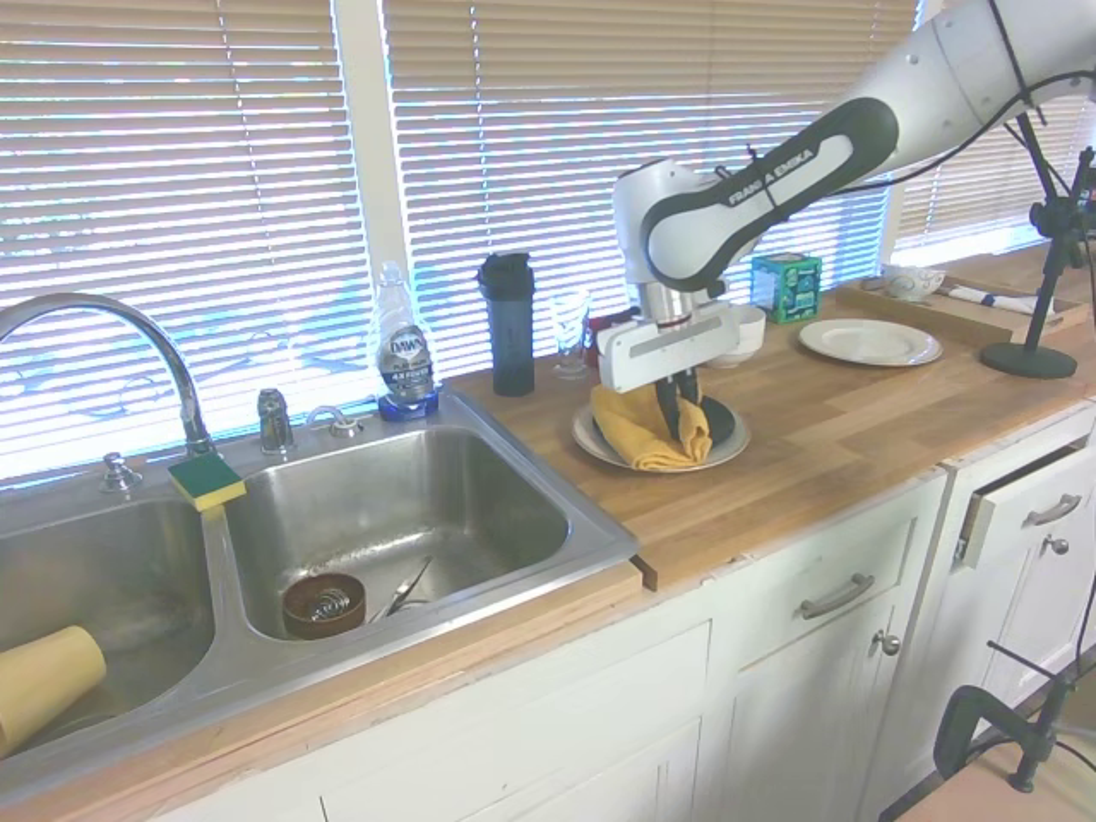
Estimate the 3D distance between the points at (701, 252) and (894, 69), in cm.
21.8
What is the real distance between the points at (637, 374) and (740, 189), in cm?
27.3
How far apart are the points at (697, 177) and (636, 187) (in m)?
0.07
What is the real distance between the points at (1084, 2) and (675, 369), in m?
0.50
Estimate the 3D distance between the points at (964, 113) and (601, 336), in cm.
41.6
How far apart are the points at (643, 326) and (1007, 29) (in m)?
0.43
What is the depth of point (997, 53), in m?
0.54
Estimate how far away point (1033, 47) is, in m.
0.53
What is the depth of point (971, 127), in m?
0.58
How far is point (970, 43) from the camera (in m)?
0.55
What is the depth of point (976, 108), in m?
0.57
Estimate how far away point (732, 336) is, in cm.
89.1
